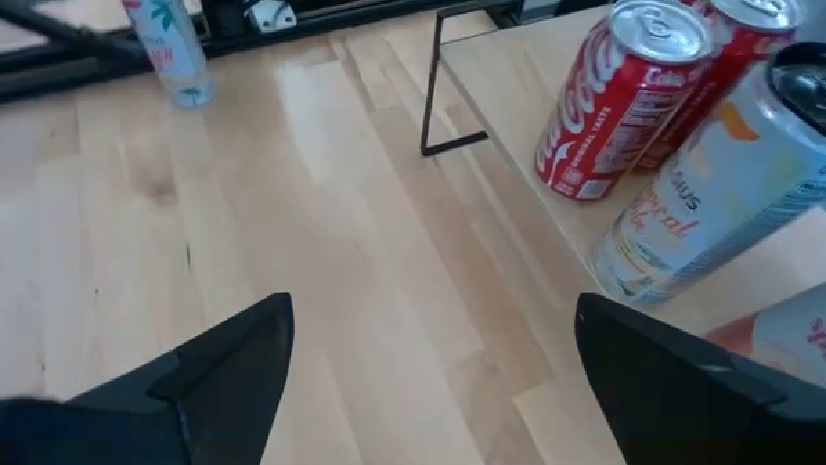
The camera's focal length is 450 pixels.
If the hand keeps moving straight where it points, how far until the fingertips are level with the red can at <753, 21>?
17.2 cm.
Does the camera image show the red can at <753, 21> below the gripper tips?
No.
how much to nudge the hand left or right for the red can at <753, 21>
Right: 18.3 cm.
